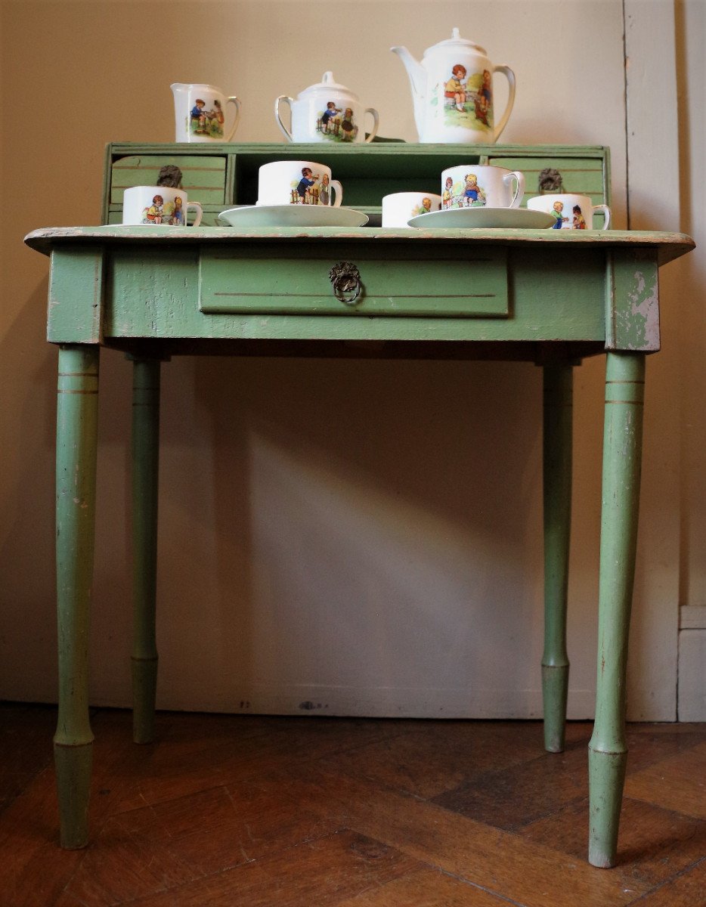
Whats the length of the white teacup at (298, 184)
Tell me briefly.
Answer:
My estimate is 0.07 metres.
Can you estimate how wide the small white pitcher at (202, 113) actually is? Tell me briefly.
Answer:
My estimate is 0.06 metres.
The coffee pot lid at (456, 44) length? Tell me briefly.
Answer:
0.05 metres, roughly.
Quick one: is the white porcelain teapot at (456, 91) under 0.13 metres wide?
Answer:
yep
